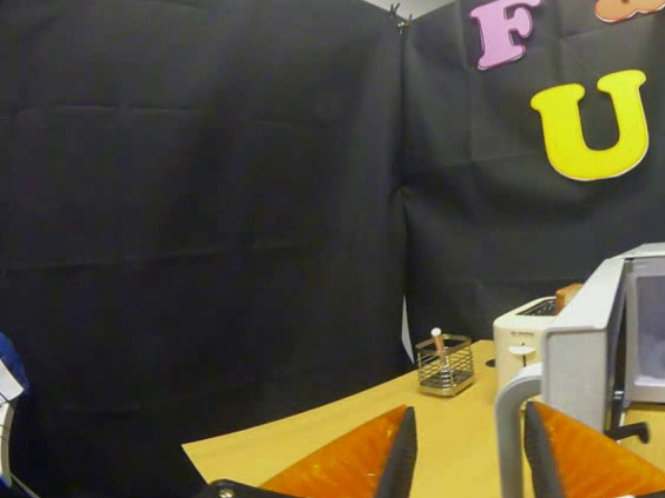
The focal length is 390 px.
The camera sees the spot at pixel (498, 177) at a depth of 0.974m.
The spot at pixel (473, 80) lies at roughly 1.055m from the camera.
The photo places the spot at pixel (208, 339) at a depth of 0.895m.
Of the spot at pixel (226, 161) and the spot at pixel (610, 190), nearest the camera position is the spot at pixel (610, 190).
